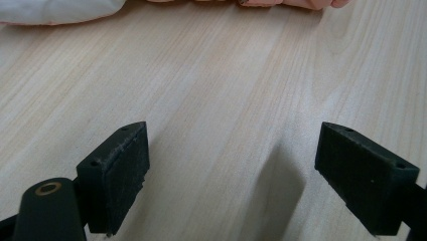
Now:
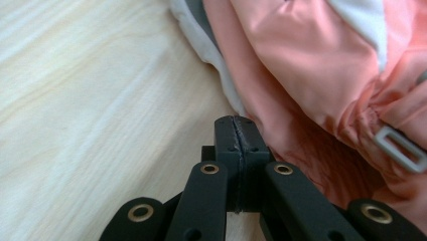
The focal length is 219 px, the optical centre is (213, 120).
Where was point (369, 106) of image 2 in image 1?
out of view
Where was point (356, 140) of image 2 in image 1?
out of view
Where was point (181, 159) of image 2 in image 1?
[125, 51]
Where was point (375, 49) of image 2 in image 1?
out of view
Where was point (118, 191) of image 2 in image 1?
[60, 77]
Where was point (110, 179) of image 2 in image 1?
[53, 68]
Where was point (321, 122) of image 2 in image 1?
out of view
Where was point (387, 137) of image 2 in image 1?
out of view
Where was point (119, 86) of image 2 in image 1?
out of view
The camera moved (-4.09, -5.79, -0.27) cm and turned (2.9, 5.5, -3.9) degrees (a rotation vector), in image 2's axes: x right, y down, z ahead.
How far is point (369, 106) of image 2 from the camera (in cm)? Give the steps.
In image 1: out of view, so can't triangulate
Estimated depth ≈ 8.1 cm
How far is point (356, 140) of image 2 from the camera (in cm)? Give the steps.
In image 1: out of view, so can't triangulate
Estimated depth ≈ 8.3 cm
